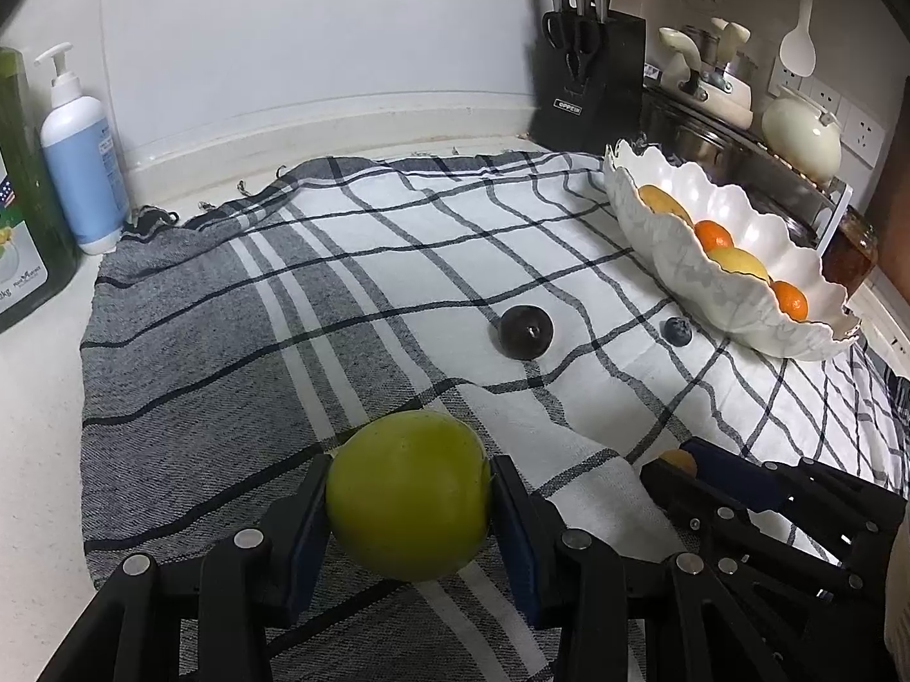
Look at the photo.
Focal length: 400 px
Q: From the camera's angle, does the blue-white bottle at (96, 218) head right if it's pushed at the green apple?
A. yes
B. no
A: A
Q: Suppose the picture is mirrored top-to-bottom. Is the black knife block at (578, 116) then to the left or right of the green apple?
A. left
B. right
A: B
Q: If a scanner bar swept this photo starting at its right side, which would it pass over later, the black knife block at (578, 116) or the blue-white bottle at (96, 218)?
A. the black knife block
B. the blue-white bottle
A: B
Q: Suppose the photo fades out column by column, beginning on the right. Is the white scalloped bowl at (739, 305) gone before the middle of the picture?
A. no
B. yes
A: B
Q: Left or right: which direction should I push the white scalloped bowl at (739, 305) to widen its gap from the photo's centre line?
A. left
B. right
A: B
